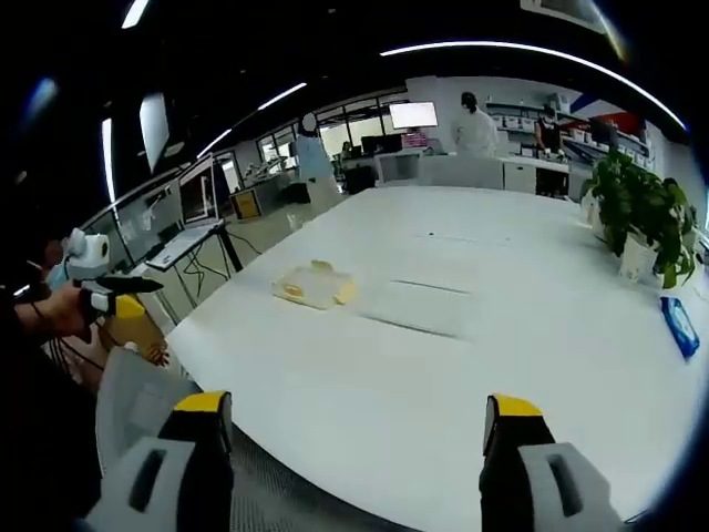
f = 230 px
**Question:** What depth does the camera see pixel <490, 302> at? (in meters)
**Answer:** 0.342

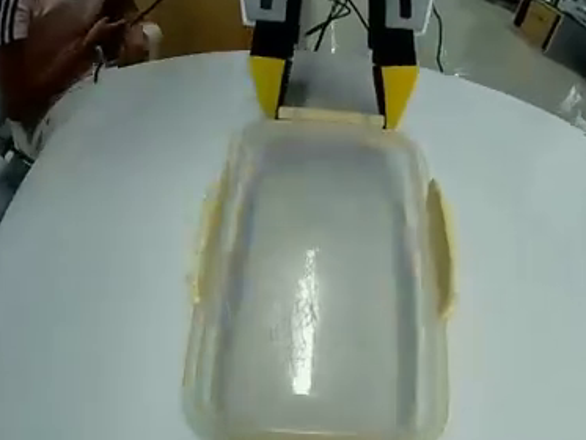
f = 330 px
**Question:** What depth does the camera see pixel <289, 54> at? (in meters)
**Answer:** 0.172

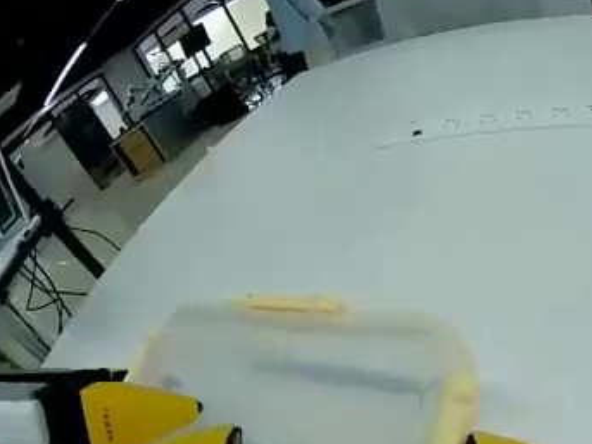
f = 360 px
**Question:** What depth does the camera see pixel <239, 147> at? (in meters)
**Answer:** 0.691

